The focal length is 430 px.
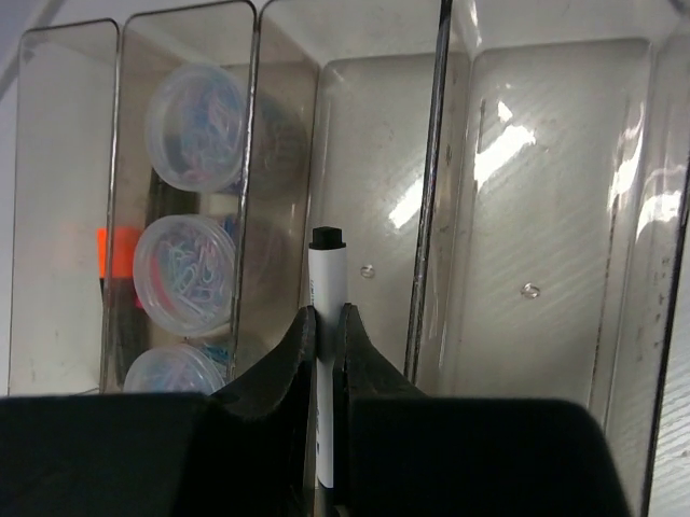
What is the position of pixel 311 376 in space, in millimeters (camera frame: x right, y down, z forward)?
(-8, 27, 99)

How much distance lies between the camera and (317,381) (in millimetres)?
130

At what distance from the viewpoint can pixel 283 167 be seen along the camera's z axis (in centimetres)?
20.9

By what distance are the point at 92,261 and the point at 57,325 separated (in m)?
0.062

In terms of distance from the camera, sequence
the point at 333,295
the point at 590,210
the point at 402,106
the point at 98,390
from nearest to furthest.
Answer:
the point at 333,295, the point at 590,210, the point at 402,106, the point at 98,390

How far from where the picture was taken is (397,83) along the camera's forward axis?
218 mm

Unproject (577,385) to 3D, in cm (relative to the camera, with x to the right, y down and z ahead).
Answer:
(10.3, 5.5, 18.8)

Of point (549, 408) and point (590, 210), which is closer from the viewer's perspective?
point (549, 408)

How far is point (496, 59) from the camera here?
19.9cm

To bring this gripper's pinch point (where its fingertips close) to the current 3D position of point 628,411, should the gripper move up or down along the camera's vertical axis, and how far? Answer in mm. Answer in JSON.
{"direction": "down", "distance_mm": 44}

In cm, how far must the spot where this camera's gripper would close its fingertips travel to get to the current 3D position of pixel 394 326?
7.8

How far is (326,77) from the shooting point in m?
0.232

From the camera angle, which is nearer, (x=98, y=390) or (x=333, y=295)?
(x=333, y=295)

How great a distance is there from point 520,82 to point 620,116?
45mm

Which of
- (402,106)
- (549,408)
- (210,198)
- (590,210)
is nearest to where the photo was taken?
(549,408)

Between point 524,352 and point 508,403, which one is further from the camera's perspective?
point 524,352

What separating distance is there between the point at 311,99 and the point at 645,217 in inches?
6.70

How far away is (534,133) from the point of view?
0.637ft

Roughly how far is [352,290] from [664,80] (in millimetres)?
169

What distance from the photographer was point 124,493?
3.0 cm

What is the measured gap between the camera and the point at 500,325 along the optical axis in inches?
7.86

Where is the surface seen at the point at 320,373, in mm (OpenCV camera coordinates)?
(-8, 34, 130)

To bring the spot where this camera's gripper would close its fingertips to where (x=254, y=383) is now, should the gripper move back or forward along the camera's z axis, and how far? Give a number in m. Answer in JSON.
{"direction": "back", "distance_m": 0.066}

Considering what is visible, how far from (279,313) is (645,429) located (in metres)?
0.167

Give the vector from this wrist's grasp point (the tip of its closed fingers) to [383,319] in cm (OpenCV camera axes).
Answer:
(2.4, 1.1, 7.3)

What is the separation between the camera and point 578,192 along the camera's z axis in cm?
18.8

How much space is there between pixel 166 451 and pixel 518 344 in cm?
19.0
